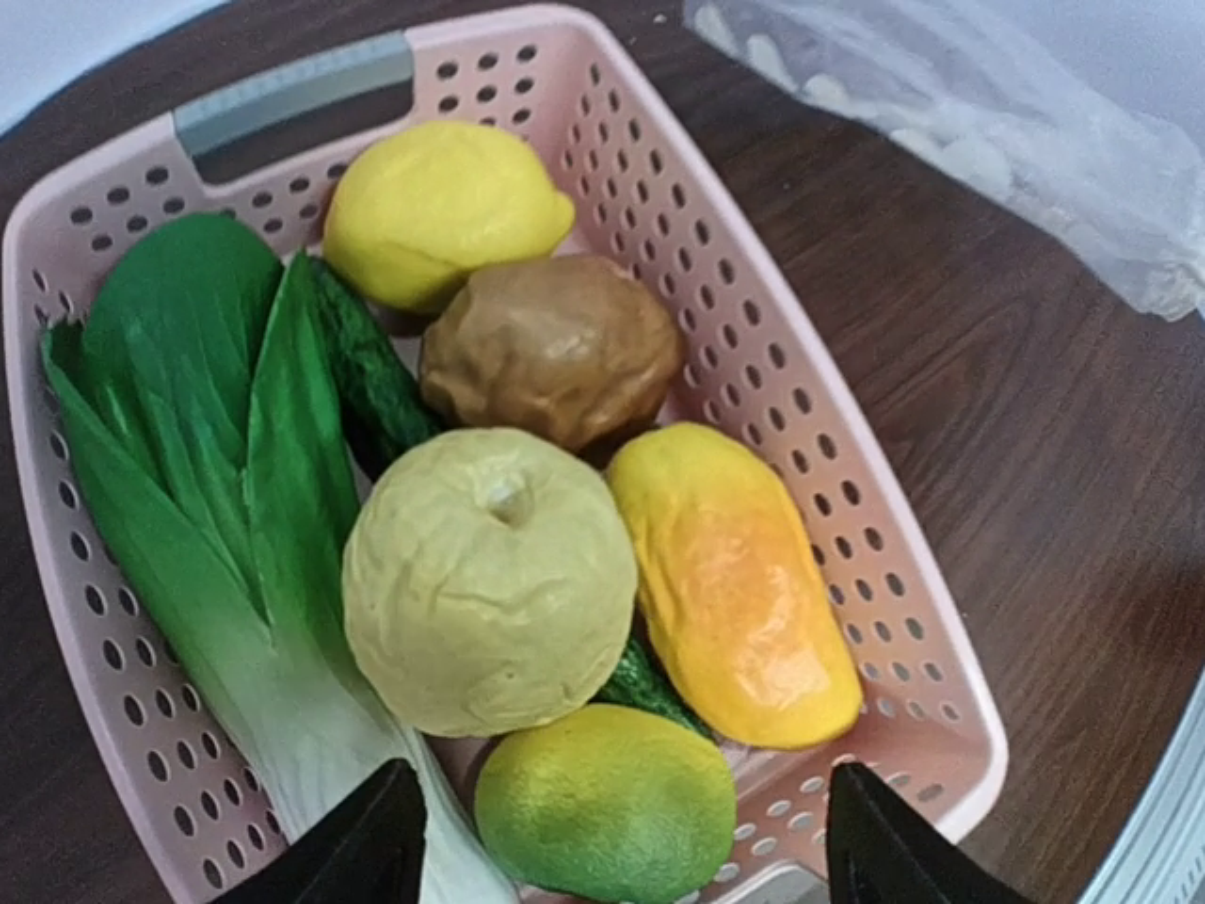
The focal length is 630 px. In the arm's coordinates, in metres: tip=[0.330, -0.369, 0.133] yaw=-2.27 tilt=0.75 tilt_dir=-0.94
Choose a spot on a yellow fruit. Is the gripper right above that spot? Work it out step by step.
Yellow fruit: at (445, 198)
Spot straight below the gripper: (575, 752)
Error right in the image ≈ -0.045 m
Error up in the image ≈ 0.156 m
Image right, in the arm's axes = (cos(yaw), sin(yaw)) = (cos(-2.27), sin(-2.27)) = (-0.644, -0.765)
Image up, in the arm's axes = (-sin(yaw), cos(yaw)) = (0.765, -0.644)
Move = error right × image right + error up × image up = -0.045 × (-0.644, -0.765) + 0.156 × (0.765, -0.644) = (0.148, -0.066) m
New position = tip + move = (0.330, -0.369) + (0.148, -0.066) = (0.478, -0.435) m
Length of the move = √(0.148² + (-0.066)²) = 0.162 m
Lined up (within 0.02 m)? 0.162 ≥ 0.02, so no
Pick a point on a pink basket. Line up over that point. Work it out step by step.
Pink basket: at (546, 74)
Spot straight below the gripper: (575, 752)
Error right in the image ≈ -0.018 m
Error up in the image ≈ 0.219 m
Image right, in the arm's axes = (cos(yaw), sin(yaw)) = (cos(-2.27), sin(-2.27)) = (-0.644, -0.765)
Image up, in the arm's axes = (-sin(yaw), cos(yaw)) = (0.765, -0.644)
Move = error right × image right + error up × image up = -0.018 × (-0.644, -0.765) + 0.219 × (0.765, -0.644) = (0.179, -0.127) m
New position = tip + move = (0.330, -0.369) + (0.179, -0.127) = (0.509, -0.496) m
Length of the move = √(0.179² + (-0.127)²) = 0.219 m
Lined up before moving (within 0.02 m)? 0.219 ≥ 0.02, so no
